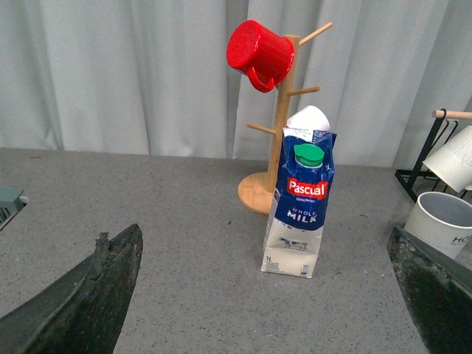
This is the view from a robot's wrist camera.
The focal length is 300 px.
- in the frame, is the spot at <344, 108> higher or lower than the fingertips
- higher
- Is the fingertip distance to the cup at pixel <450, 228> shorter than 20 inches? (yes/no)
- yes
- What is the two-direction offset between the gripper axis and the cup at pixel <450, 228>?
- 11.0 inches to the right, then 7.2 inches down
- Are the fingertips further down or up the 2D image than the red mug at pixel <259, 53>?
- down
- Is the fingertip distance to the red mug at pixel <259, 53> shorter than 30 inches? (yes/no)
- yes
